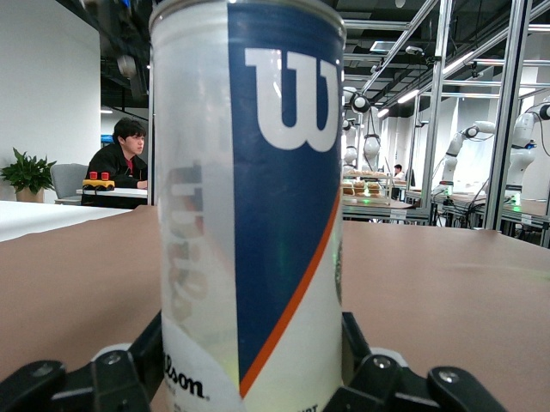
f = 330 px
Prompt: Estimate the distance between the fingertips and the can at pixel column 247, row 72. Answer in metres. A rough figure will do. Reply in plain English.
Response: From the end effector fingertips to the can at pixel column 247, row 72 it is 0.12 meters.

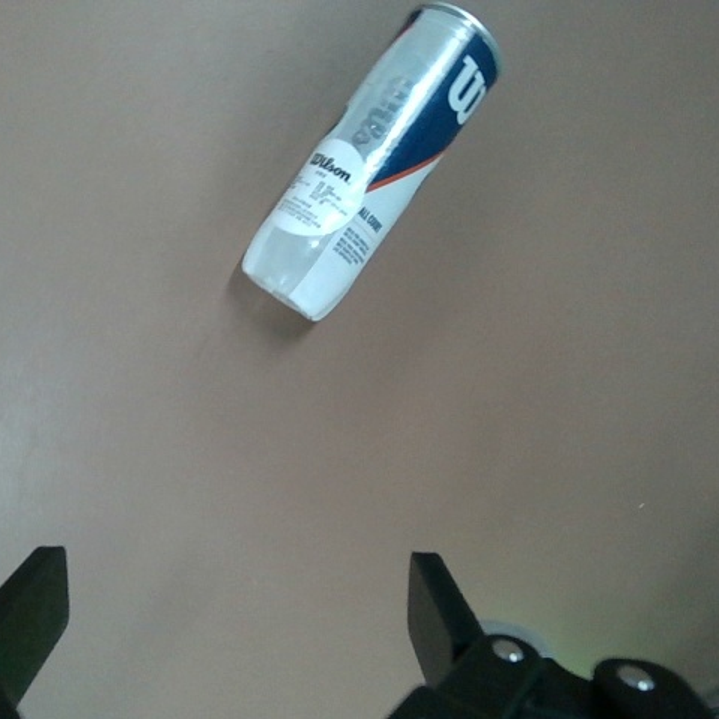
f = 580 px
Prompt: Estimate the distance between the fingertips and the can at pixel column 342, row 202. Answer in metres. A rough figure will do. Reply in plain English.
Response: From the end effector fingertips to the can at pixel column 342, row 202 it is 0.27 meters.

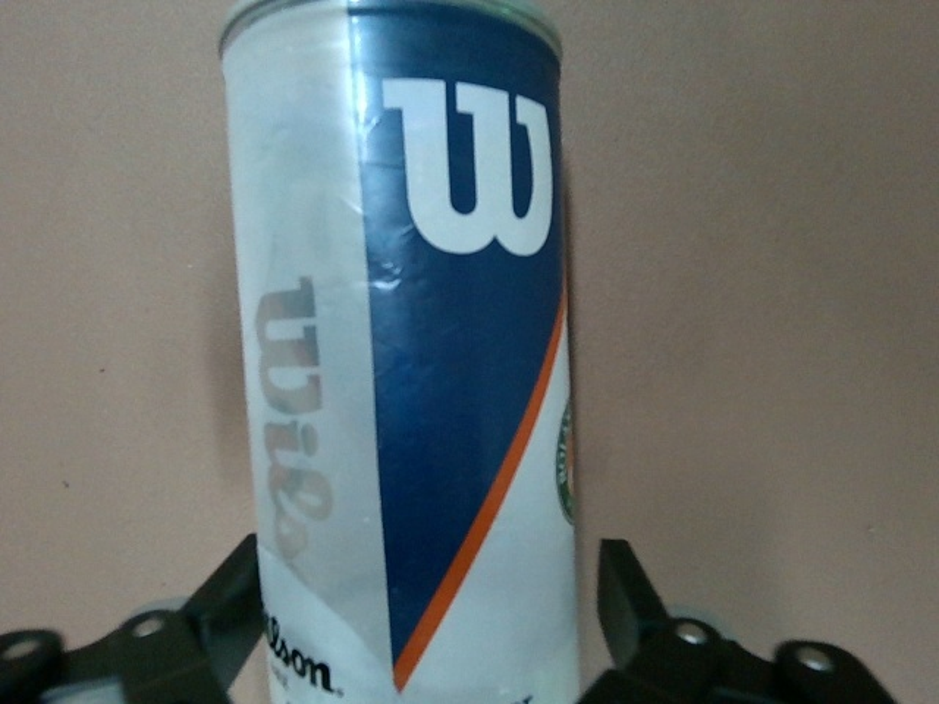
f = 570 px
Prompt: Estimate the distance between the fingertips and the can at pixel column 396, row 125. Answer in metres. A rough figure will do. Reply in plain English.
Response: From the end effector fingertips to the can at pixel column 396, row 125 it is 0.12 meters.

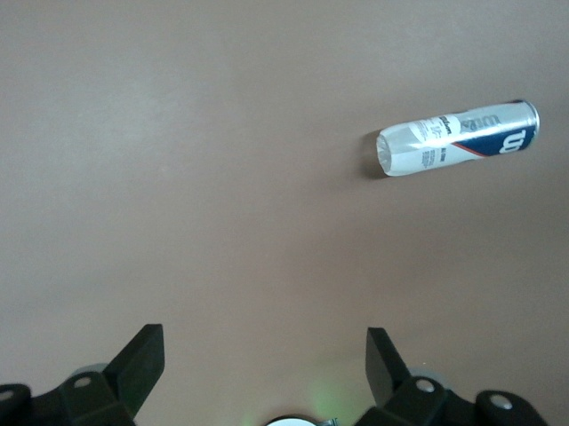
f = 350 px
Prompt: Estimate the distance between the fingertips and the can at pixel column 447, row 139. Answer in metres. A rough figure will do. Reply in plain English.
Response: From the end effector fingertips to the can at pixel column 447, row 139 it is 0.42 meters.

